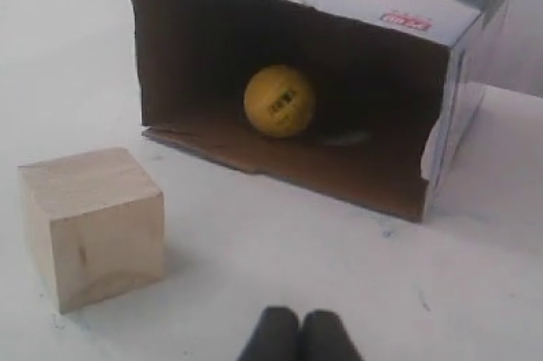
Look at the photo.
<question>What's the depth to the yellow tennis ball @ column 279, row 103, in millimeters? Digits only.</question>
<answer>522</answer>
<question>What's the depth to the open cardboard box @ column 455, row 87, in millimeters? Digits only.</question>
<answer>444</answer>
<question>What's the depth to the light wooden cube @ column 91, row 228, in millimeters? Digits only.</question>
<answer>353</answer>
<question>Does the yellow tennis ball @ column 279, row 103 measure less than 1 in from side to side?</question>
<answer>no</answer>
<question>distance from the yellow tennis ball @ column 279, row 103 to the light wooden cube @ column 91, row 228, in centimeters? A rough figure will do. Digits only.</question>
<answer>21</answer>
